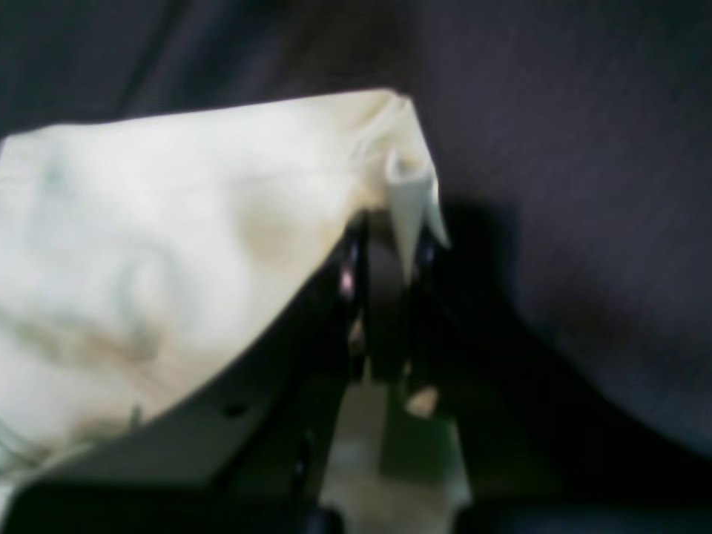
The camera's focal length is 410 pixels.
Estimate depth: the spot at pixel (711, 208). 0.090 m
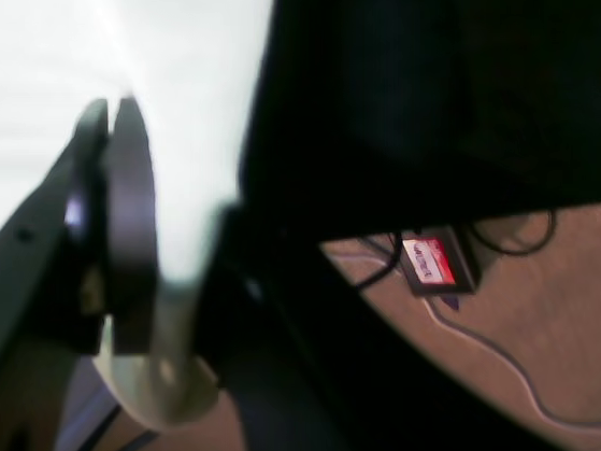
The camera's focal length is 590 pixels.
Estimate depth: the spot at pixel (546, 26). 0.122 m
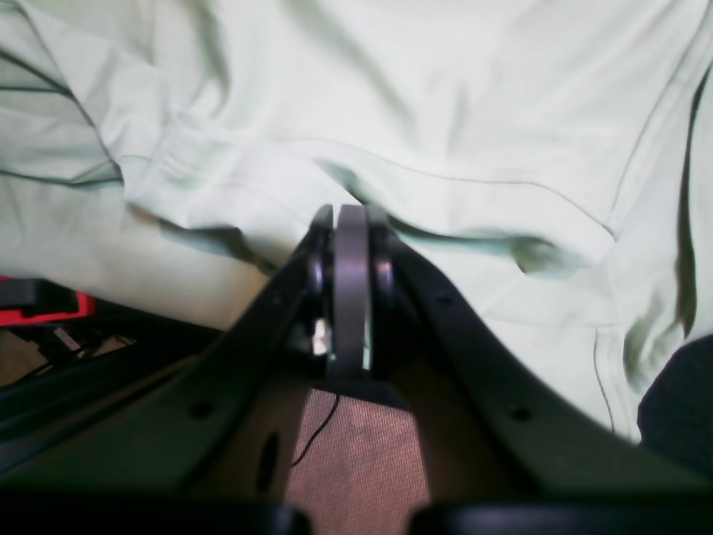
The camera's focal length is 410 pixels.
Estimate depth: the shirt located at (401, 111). 0.206 m
